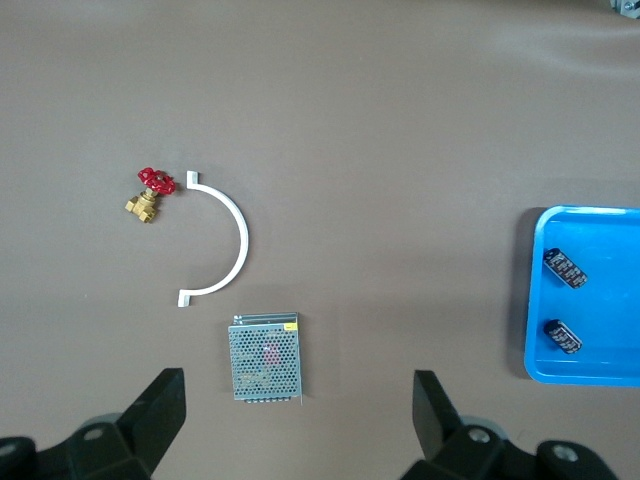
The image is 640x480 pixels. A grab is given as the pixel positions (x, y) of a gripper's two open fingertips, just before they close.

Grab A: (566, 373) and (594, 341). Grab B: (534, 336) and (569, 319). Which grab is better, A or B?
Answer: B

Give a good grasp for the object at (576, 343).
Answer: [[544, 345], [569, 323]]

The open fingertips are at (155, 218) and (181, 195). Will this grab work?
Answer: No

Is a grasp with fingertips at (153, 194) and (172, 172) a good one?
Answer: Yes

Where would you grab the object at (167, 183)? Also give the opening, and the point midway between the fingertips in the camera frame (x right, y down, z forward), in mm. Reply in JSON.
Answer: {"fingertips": [[150, 193], [172, 171]], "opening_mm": 46, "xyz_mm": [-233, -89, 557]}

